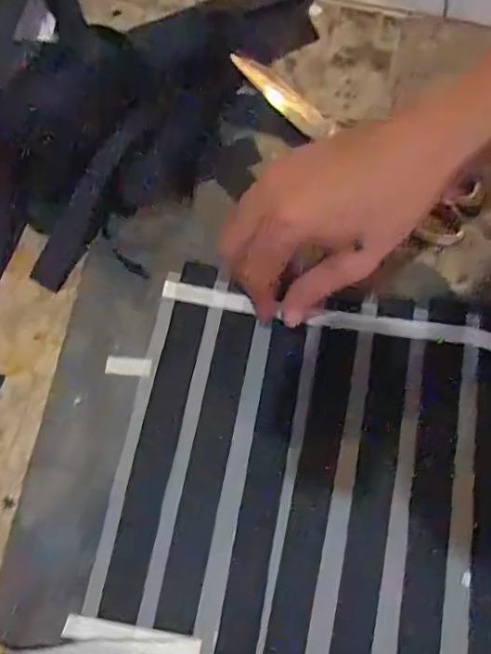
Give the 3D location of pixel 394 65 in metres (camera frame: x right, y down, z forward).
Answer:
(0.123, -0.204, 0.455)

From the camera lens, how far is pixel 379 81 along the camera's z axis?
45.1 centimetres

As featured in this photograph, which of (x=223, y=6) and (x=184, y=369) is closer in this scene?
(x=184, y=369)

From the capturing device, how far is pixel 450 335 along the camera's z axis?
360mm

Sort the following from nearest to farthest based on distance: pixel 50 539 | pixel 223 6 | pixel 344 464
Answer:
pixel 50 539 < pixel 344 464 < pixel 223 6

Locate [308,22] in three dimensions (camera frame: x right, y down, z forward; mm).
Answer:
(53, -239, 463)

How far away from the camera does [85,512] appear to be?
0.34m

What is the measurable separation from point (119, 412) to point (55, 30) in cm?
30.8

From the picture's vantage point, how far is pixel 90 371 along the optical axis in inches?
14.41

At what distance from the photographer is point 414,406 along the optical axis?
36.0cm

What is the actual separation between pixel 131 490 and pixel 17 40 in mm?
360

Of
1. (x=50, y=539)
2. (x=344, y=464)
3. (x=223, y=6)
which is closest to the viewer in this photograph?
(x=50, y=539)

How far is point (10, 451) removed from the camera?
0.34 m

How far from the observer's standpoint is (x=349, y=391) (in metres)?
0.37

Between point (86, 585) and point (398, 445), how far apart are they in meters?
0.23

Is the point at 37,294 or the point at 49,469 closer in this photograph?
the point at 49,469

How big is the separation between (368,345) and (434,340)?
0.148ft

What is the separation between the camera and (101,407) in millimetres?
359

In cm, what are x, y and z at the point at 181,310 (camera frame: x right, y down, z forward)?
(-4.5, -0.7, 38.3)

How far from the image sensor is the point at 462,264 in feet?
1.26

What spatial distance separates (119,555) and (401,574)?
0.611ft

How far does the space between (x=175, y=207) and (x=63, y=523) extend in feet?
0.80

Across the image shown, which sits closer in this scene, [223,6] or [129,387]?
[129,387]
